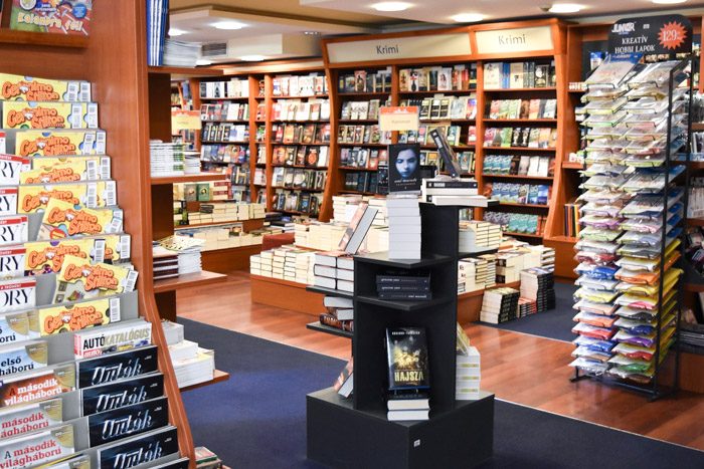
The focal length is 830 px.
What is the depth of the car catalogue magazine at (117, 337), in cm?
315.6
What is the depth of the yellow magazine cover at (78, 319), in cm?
310.4
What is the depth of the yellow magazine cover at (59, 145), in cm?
319.1
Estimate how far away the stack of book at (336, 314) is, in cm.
432.8
